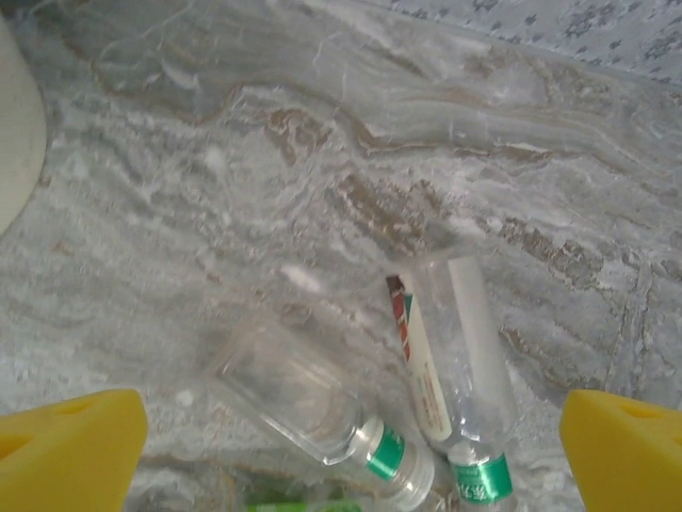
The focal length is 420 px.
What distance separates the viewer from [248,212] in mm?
314

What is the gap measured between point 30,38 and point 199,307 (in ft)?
0.73

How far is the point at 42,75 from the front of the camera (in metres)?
0.29

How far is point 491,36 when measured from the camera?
42.7 cm

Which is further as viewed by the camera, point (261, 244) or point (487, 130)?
point (487, 130)

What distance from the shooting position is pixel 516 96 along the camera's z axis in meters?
0.42

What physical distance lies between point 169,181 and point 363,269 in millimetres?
159

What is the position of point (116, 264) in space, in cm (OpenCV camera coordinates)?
(-15.4, 0.5, 28.0)

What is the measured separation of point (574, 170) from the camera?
42.6 cm

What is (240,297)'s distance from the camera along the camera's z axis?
300mm

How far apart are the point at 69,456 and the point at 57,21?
13.55 inches

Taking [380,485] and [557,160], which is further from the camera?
[557,160]

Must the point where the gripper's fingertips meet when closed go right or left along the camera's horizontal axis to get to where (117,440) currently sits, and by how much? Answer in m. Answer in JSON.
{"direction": "left", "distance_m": 0.048}

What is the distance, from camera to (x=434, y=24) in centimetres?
40.8

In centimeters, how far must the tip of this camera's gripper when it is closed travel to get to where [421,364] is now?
20.4

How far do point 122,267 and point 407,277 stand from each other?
0.19 m

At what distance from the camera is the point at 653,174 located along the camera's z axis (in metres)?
0.46

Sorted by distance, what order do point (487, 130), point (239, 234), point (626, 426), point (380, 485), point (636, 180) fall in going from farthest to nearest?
point (636, 180), point (487, 130), point (239, 234), point (380, 485), point (626, 426)

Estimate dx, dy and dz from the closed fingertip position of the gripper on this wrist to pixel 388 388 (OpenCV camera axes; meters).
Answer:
(0.031, 0.066, 0.228)

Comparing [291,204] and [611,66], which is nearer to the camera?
[291,204]

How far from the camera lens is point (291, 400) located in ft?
0.98

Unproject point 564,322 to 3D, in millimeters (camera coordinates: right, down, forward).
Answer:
(202, 61, 385)

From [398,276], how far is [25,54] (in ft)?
0.99

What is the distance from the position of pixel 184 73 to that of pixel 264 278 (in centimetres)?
17.0

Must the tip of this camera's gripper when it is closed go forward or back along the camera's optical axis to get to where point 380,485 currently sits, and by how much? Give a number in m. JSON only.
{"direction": "forward", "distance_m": 0.171}

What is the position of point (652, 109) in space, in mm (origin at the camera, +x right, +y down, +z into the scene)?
(359, -173, 485)

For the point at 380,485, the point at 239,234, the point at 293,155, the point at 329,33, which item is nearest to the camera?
the point at 380,485
